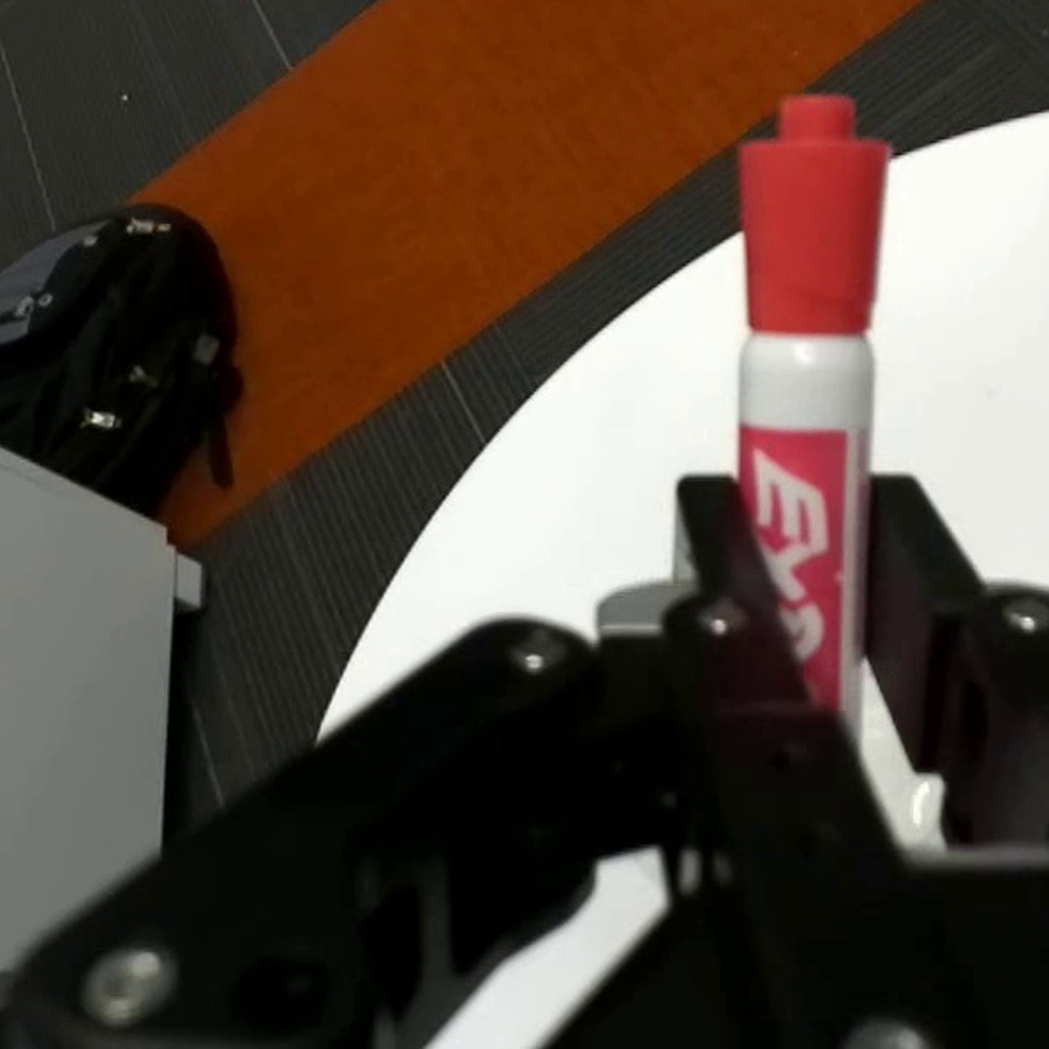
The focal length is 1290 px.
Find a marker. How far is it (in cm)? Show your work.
Pixel: (811, 173)
Edges: (741, 409), (871, 415)
Size in the image = sqrt((871 - 741)**2 + (415 - 409)**2) = 130 px
True size ~ 1.6 cm
Distance = focal length * true size / size in the image = 1290 * 1.6 / 130 = 15.9 cm
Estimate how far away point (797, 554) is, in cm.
15.5
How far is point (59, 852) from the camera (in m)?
1.215
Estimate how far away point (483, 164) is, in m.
1.594
